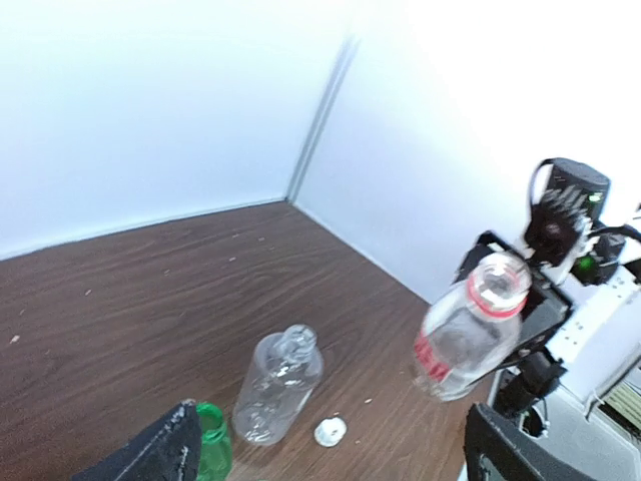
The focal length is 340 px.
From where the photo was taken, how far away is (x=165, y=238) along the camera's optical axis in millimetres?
594

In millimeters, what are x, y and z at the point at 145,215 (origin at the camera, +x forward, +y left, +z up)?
(617, 375, 71)

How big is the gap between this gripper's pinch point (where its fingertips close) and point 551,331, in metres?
0.19

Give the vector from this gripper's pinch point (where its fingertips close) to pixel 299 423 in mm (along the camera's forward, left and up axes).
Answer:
(301, 39, -169)

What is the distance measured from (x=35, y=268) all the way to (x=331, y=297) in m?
0.54

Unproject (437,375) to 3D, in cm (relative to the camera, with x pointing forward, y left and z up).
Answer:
(19.3, -6.7, -7.7)

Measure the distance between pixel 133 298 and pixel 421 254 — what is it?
2.120ft

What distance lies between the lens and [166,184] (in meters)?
0.62

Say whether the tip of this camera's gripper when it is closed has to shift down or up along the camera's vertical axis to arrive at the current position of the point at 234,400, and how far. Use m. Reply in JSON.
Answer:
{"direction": "down", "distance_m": 0.136}

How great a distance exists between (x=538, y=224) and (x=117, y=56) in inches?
23.02

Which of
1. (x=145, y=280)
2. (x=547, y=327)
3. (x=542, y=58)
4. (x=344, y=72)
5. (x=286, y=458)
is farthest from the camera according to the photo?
(x=344, y=72)

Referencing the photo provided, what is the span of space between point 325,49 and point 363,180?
0.36 metres

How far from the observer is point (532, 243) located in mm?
213

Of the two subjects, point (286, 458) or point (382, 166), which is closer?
point (286, 458)

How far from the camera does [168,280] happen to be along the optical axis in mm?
511

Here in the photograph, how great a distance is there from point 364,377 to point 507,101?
2.091 feet

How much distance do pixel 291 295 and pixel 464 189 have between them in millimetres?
455

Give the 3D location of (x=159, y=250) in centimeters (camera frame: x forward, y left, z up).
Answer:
(56.2, 30.9, 0.1)

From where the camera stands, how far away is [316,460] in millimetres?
356

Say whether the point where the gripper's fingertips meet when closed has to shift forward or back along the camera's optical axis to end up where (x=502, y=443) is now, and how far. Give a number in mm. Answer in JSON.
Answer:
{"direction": "back", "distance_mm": 26}

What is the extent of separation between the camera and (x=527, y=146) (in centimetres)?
62.2

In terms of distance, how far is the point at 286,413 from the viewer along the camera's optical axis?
0.31 metres

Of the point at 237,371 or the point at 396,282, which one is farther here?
the point at 396,282

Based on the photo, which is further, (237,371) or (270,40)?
(270,40)

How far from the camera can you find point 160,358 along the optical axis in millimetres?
390

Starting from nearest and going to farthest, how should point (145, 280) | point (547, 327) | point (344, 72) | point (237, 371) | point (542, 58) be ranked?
1. point (547, 327)
2. point (237, 371)
3. point (145, 280)
4. point (542, 58)
5. point (344, 72)

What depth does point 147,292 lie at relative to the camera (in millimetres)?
470
